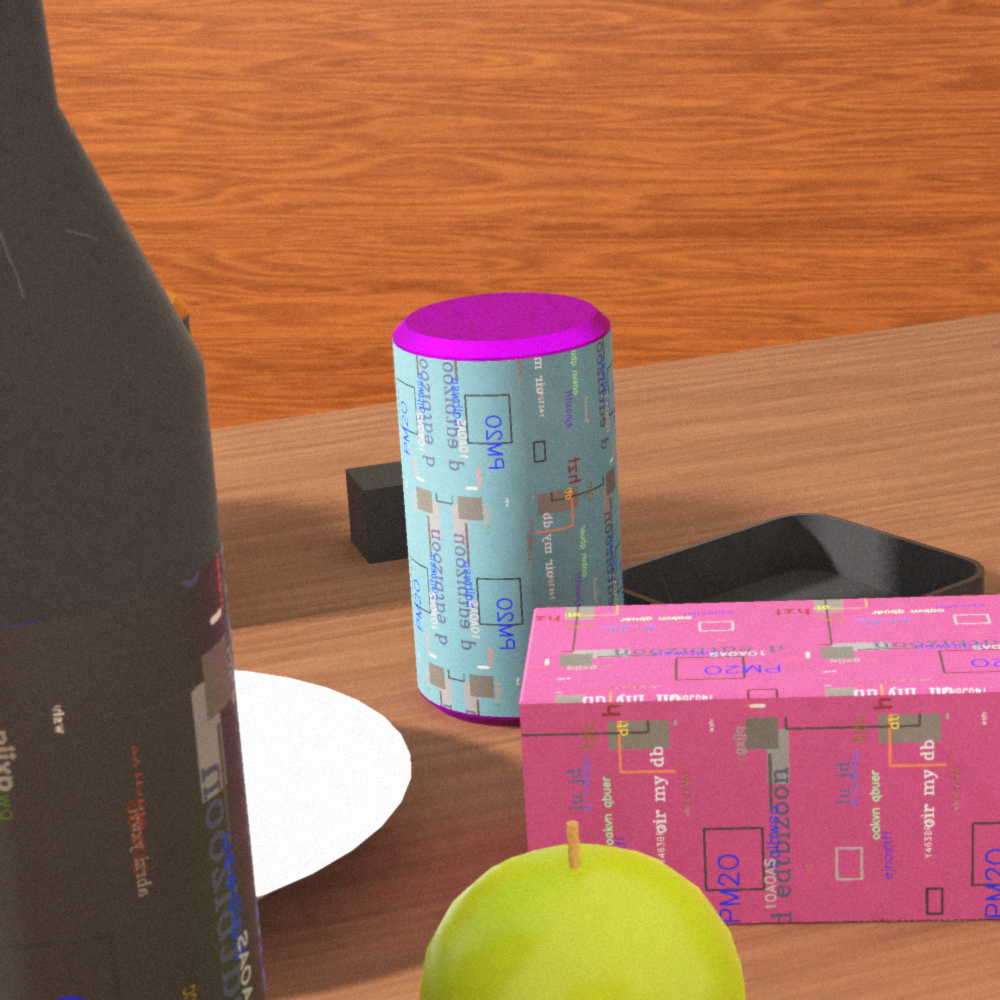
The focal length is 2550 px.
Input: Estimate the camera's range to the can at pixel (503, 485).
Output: 0.75 m
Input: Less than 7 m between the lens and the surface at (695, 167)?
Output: yes
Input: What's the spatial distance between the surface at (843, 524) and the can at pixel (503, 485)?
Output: 0.17 m
